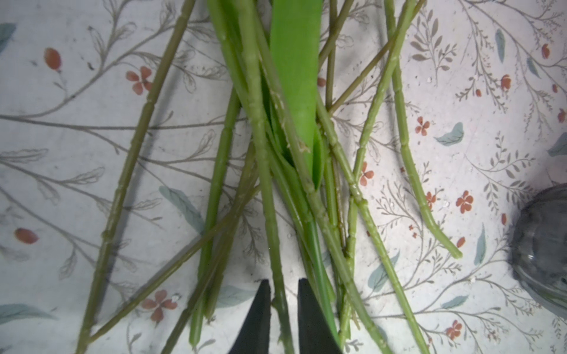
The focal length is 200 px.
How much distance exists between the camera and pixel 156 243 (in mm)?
98

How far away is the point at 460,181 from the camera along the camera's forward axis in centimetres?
14.9

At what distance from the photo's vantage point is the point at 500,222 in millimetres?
163

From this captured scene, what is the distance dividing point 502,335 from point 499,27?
0.238 metres

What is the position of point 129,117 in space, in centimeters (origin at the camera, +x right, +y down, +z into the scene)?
(-7.1, -2.6, 9.2)

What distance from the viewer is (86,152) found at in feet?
0.291

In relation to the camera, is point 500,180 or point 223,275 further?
point 500,180

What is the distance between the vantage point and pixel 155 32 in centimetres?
9.2

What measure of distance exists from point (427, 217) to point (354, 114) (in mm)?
85

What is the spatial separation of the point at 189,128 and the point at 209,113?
0.040 ft

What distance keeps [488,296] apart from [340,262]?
0.161 meters

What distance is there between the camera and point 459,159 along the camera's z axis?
14.7 cm

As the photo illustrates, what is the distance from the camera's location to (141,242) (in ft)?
0.317

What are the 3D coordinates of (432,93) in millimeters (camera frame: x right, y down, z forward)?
(102, -54, 137)

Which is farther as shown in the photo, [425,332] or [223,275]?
[425,332]

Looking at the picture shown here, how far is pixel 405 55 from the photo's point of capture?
129 millimetres

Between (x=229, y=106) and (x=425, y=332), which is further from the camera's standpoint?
(x=425, y=332)

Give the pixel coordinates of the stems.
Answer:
[266, 171]
